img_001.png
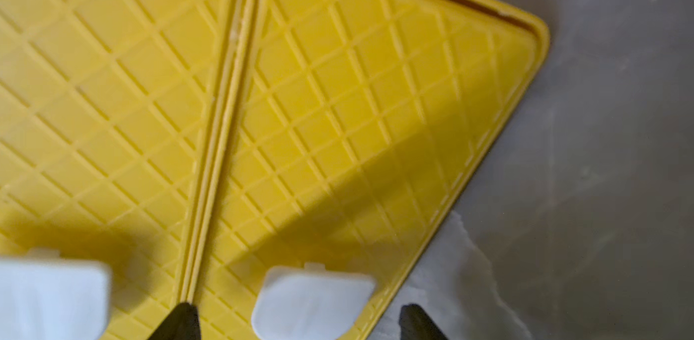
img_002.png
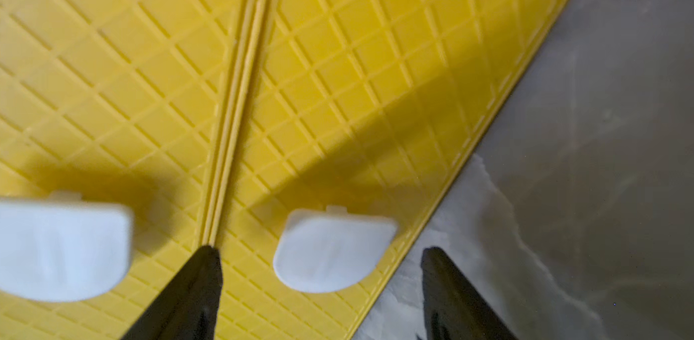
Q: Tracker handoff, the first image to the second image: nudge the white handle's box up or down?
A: up
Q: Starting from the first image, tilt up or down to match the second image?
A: down
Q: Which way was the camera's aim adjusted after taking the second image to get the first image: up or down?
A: up
